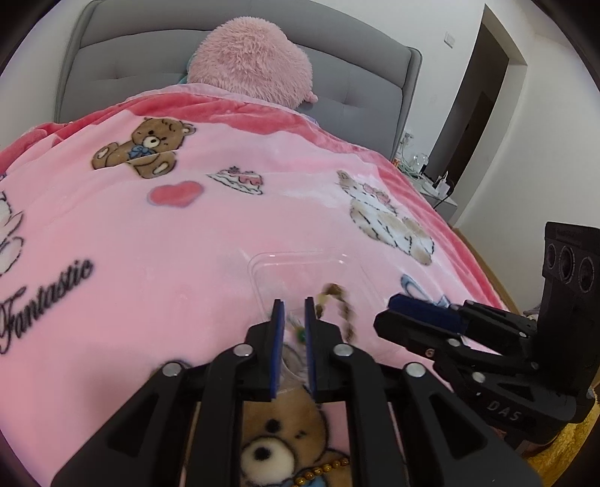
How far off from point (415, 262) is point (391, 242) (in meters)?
0.055

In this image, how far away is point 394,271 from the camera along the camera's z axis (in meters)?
0.305

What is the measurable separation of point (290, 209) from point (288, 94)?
0.517 meters

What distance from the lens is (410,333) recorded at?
0.110 meters

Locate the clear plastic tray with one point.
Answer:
(262, 262)

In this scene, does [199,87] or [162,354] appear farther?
[199,87]

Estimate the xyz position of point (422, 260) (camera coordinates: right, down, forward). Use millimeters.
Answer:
(220, 15, 363)

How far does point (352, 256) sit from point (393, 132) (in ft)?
2.892

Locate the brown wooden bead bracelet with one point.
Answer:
[338, 304]

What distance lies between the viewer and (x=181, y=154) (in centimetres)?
35.0

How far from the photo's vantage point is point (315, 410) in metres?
0.155

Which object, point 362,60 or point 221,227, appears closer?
point 221,227

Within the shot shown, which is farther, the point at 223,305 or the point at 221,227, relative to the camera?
the point at 221,227

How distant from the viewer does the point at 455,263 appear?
41.5 cm

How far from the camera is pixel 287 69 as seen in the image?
55.0 centimetres

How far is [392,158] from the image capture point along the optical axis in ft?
3.123

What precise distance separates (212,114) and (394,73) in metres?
0.847

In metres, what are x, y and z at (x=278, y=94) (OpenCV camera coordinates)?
(-0.059, -0.488, 0.593)

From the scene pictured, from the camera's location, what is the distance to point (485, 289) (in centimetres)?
41.2
